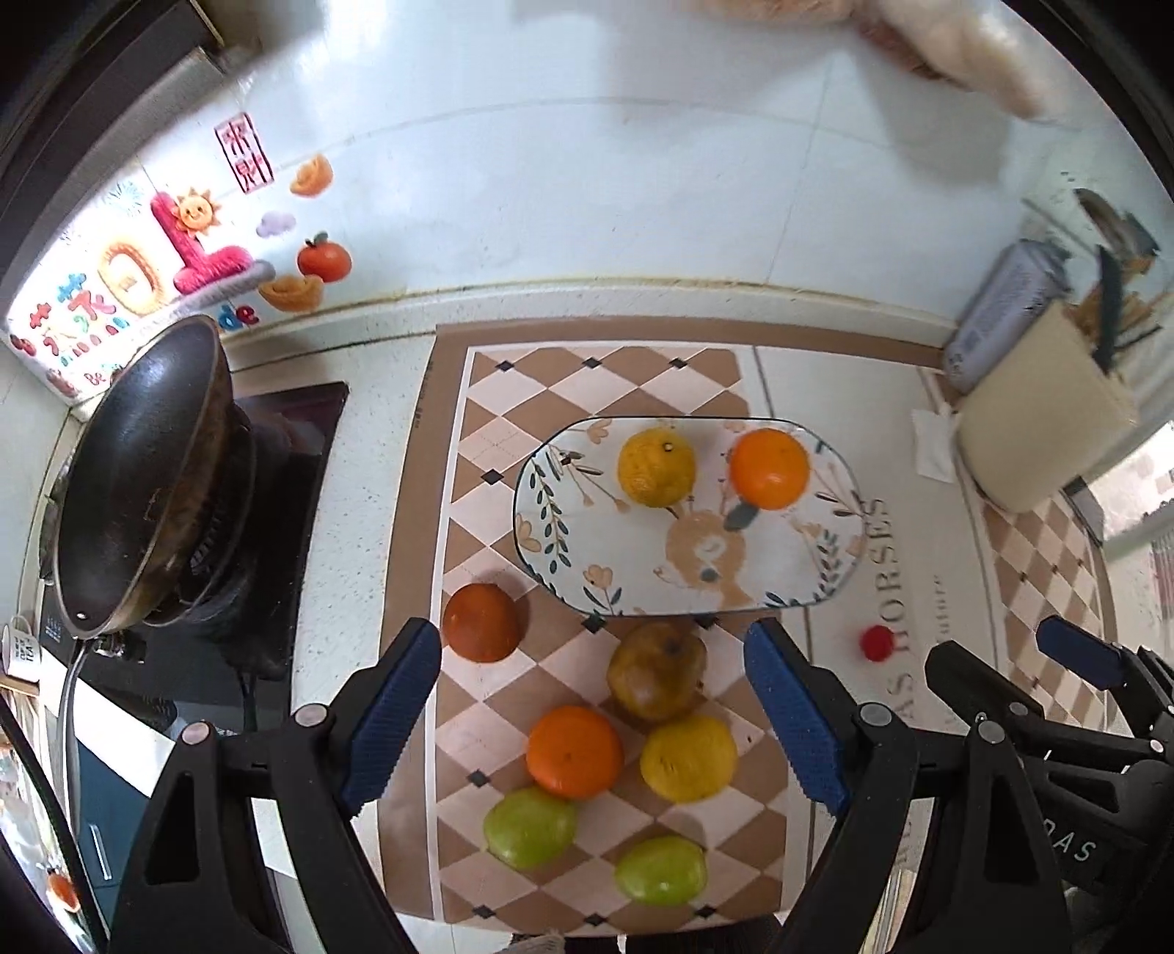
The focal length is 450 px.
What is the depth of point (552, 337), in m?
0.432
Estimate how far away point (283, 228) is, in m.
0.296
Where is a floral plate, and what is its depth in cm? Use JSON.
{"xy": [609, 555], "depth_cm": 33.4}
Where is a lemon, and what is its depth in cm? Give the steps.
Pixel: (658, 468)
Edges: (656, 427), (656, 507)
Apparent size = 507 − 427 = 80 px
Physical size ≈ 5.7 cm
Depth = focal length × physical size ÷ apparent size = 450 × 5.7 ÷ 80 = 32.1 cm
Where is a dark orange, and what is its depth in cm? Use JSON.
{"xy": [572, 753], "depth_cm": 24.2}
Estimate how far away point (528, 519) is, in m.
0.330
